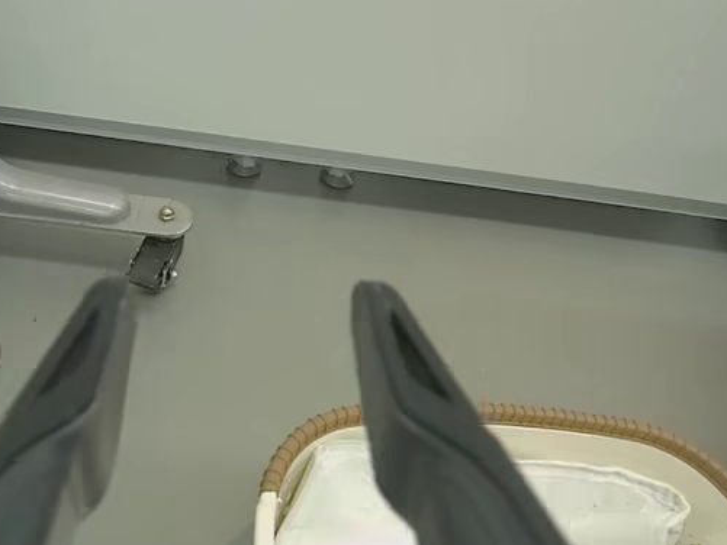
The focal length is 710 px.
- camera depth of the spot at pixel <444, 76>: 66.5 cm
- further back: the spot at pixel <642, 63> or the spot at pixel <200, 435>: The spot at pixel <642, 63>
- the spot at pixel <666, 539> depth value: 48.6 cm
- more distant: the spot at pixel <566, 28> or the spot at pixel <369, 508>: The spot at pixel <566, 28>
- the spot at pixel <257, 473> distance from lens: 54.2 cm
